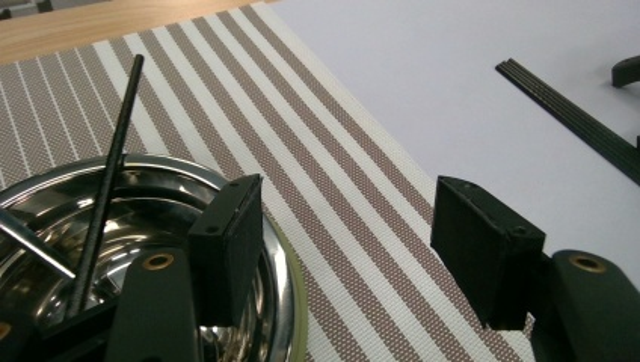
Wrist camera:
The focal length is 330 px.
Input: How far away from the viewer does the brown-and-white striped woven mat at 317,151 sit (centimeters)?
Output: 22.5 cm
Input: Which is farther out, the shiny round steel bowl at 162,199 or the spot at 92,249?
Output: The shiny round steel bowl at 162,199
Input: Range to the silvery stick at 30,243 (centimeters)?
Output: 13.2 cm
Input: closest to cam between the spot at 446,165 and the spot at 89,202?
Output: The spot at 89,202
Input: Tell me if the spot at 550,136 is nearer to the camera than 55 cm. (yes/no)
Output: Yes
